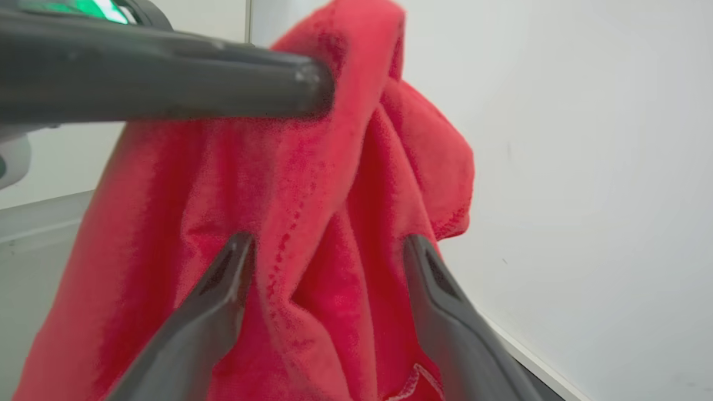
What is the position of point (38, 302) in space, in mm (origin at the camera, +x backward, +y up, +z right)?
(-688, -205, -648)

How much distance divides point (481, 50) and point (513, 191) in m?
0.234

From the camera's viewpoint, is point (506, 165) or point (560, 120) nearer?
point (560, 120)

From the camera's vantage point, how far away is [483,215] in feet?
2.254

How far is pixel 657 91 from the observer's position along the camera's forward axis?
0.463 m

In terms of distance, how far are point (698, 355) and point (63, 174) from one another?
1258 millimetres

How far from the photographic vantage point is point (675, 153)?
1.511ft

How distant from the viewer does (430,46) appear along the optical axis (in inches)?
27.37

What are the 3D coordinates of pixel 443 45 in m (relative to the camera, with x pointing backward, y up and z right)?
(-0.676, 0.271, 0.150)

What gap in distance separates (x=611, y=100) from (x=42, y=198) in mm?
1163

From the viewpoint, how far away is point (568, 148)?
0.555 meters

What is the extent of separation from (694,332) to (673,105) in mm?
292

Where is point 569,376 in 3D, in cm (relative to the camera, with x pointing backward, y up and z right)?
(-62.3, -29.7, 35.8)

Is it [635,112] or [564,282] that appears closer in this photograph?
[635,112]

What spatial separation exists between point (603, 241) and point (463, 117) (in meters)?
0.294

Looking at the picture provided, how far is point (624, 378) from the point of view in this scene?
1.816ft

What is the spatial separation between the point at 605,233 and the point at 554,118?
0.588 ft

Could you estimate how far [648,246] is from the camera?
0.501 meters

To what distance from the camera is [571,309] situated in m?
0.597

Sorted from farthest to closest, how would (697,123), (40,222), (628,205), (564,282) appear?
(40,222) > (564,282) > (628,205) > (697,123)

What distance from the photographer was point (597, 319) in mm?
570

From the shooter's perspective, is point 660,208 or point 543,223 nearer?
point 660,208

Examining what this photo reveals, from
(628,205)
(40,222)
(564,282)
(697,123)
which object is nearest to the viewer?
(697,123)
